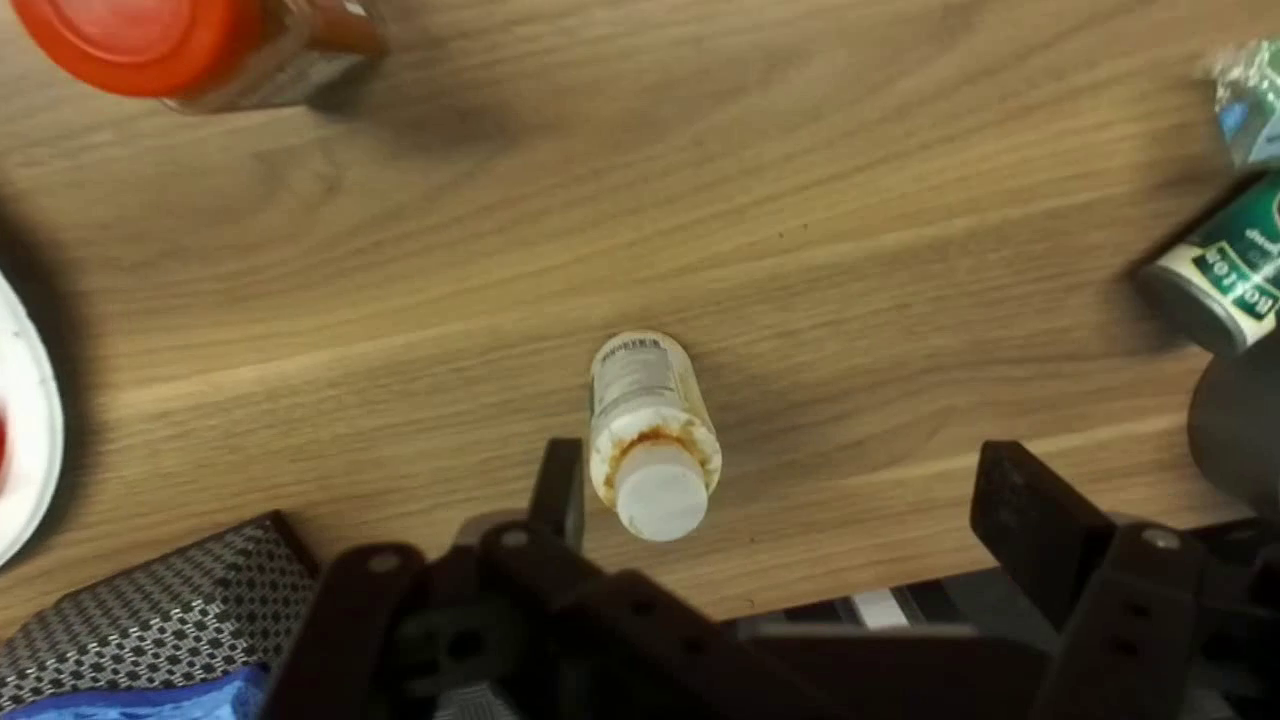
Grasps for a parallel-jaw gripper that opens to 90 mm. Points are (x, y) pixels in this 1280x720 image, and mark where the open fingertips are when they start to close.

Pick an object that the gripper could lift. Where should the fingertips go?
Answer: [[563, 454], [749, 426]]

